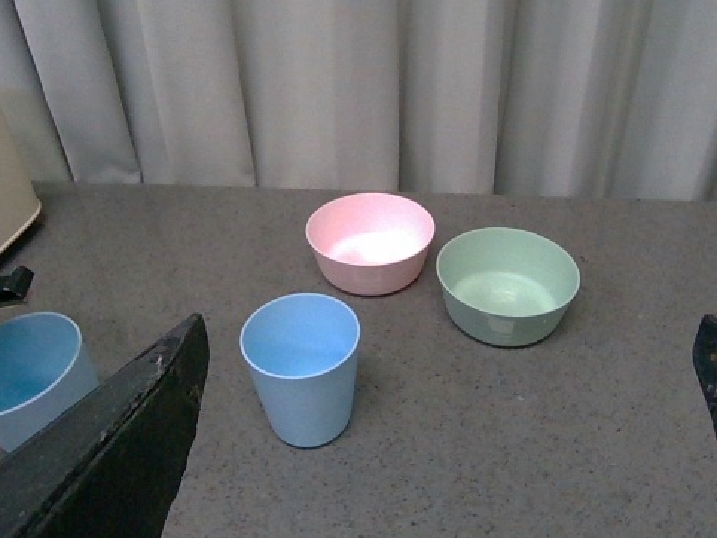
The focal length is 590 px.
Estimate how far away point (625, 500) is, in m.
0.369
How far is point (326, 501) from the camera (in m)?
0.369
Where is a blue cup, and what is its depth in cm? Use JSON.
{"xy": [302, 338], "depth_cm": 42.7}
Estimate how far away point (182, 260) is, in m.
0.587
